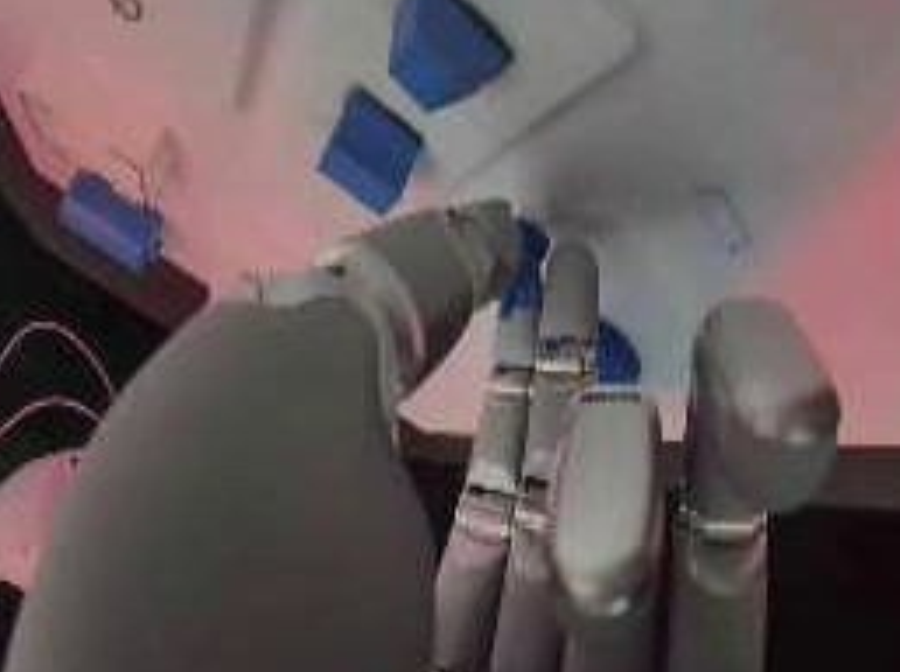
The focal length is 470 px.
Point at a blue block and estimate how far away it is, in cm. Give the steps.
Pixel: (372, 152)
Edges: (343, 188), (397, 115)
Size in pixels = √((397 - 343)² + (188 - 115)²) = 91 px
Real size ≈ 2.1 cm
Depth = focal length × real size / size in pixels = 470 × 2.1 / 91 = 10.8 cm
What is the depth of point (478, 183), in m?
0.13
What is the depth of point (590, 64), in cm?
7.9
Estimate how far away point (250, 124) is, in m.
0.15
